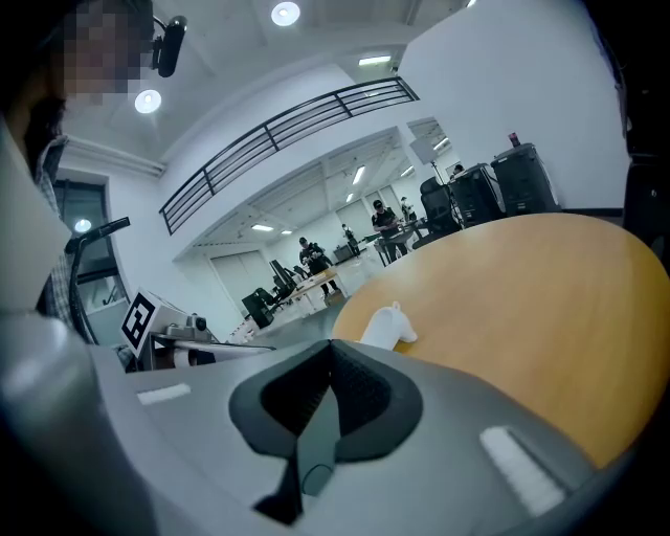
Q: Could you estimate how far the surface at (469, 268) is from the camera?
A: 37.6 centimetres
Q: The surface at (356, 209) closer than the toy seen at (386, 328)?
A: No
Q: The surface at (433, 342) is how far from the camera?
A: 25.4 centimetres
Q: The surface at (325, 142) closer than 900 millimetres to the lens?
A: No
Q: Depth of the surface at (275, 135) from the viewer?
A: 202.5 centimetres
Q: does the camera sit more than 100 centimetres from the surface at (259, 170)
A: Yes
